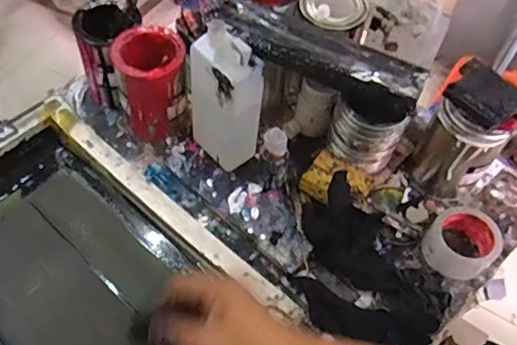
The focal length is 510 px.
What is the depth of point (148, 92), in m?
0.77
